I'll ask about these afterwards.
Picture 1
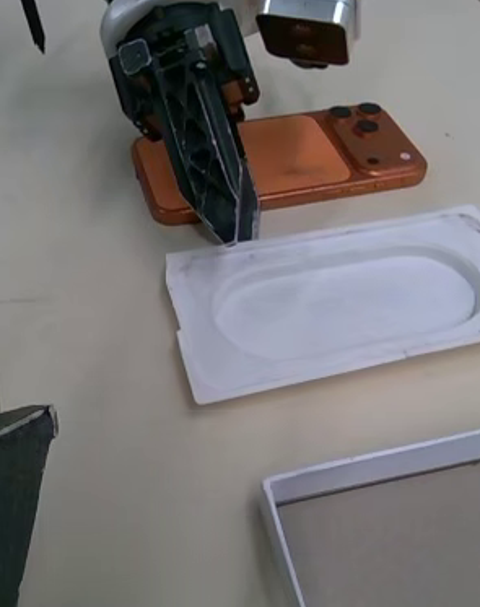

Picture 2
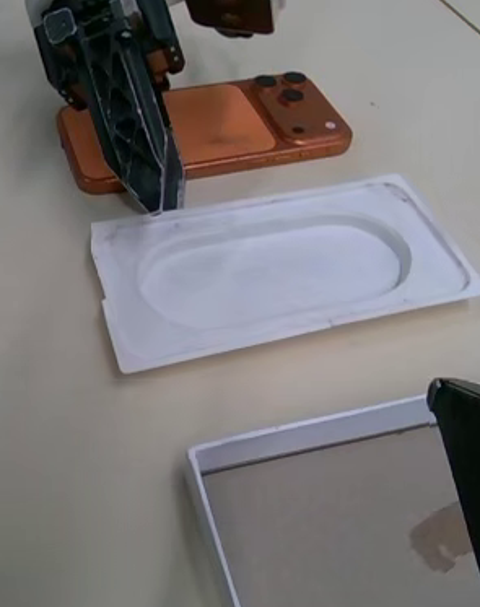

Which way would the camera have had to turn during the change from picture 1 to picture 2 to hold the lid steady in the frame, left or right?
left
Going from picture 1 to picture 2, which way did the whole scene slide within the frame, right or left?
left
